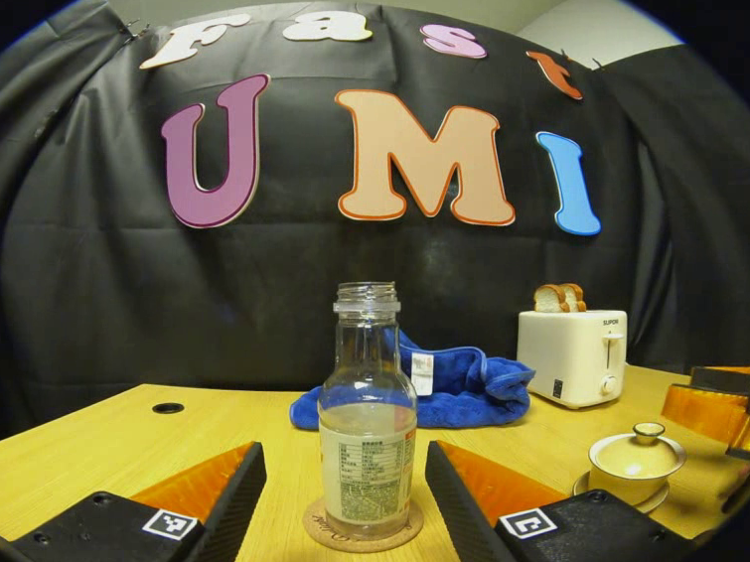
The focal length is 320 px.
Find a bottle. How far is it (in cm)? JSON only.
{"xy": [367, 406], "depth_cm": 15.9}
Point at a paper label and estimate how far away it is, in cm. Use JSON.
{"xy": [423, 361], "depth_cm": 38.8}
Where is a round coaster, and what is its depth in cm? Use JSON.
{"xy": [318, 528], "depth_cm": 18.3}
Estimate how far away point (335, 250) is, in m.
0.525
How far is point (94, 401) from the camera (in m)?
0.520
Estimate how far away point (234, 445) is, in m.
0.336
